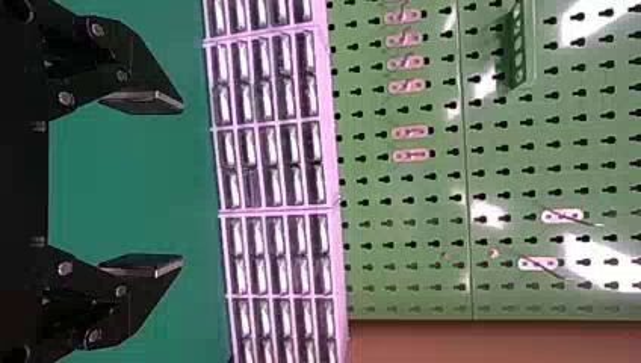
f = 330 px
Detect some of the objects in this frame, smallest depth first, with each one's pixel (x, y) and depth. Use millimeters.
pink drawer organizer: [269, 76]; 595 mm
green metal pegboard: [489, 161]; 689 mm

